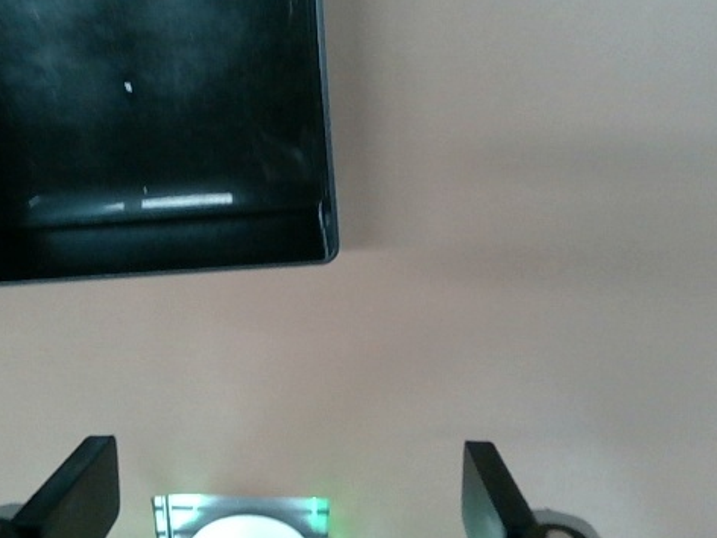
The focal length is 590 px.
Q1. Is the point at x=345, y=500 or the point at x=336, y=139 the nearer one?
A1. the point at x=336, y=139

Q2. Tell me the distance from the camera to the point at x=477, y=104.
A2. roughly 48.1 centimetres

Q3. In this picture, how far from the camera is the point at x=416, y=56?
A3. roughly 46.3 centimetres

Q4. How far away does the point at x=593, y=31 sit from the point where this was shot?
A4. roughly 46.2 centimetres

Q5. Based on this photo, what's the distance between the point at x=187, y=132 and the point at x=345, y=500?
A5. roughly 42.8 centimetres

